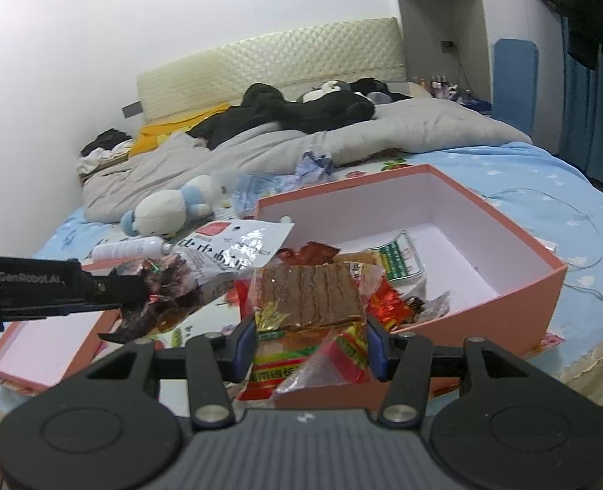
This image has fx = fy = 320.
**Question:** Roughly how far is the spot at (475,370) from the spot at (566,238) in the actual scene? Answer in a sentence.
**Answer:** The real-world distance between the spot at (475,370) and the spot at (566,238) is approximately 55 cm.

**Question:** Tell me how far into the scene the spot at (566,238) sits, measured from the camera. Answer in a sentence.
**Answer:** The distance between the camera and the spot at (566,238) comes out to 42 cm.

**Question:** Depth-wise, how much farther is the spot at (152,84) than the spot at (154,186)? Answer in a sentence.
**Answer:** The spot at (152,84) sits deeper in the scene than the spot at (154,186), by 95 cm.

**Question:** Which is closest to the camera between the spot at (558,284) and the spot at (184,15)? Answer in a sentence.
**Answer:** Comparing the spot at (558,284) and the spot at (184,15), the smaller distance from the camera belongs to the spot at (558,284).

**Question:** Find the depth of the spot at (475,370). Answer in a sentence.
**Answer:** The spot at (475,370) has a depth from the camera of 7 cm.

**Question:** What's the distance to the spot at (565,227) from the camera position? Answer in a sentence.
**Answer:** Seen from the camera, the spot at (565,227) lies at a depth of 45 cm.

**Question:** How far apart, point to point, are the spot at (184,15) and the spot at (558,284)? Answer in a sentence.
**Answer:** Measured in 3D, the distance from the spot at (184,15) to the spot at (558,284) is 237 cm.

